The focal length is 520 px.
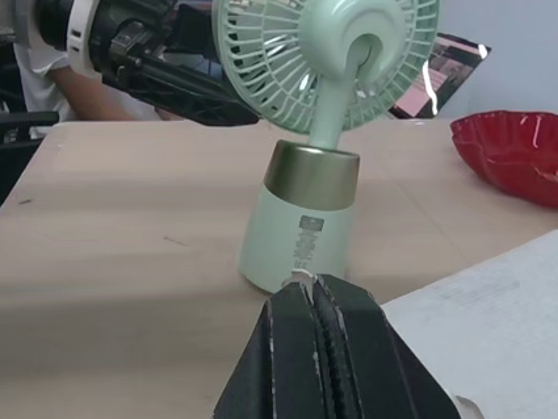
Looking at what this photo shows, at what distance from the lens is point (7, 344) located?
0.292 meters

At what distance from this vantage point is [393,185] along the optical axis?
1.813 feet

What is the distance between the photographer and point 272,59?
0.991 feet

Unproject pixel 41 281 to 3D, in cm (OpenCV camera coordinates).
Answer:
(-16.6, 5.1, 35.3)

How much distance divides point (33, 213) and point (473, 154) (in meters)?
0.440

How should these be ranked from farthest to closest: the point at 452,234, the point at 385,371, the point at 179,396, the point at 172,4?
the point at 452,234
the point at 172,4
the point at 179,396
the point at 385,371

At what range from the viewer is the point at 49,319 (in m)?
0.316

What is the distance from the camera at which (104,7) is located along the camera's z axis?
0.303m

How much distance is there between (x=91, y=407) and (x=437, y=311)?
178 millimetres

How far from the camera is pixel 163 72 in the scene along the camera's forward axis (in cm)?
31.0

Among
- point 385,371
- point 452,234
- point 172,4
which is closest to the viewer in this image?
point 385,371

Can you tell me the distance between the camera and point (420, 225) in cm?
47.4

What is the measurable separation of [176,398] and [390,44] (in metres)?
0.232

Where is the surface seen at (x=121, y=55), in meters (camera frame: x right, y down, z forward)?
(-0.091, -0.088, 0.303)

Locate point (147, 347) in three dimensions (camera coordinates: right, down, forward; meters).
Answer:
(-0.078, 0.082, 0.299)

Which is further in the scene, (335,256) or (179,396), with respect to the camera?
(335,256)

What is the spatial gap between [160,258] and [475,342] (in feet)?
0.858

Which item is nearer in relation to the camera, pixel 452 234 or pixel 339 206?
pixel 339 206

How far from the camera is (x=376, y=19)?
294 millimetres

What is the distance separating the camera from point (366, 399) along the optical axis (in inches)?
2.40

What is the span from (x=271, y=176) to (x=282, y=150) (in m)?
0.020

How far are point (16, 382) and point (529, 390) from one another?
0.248 m
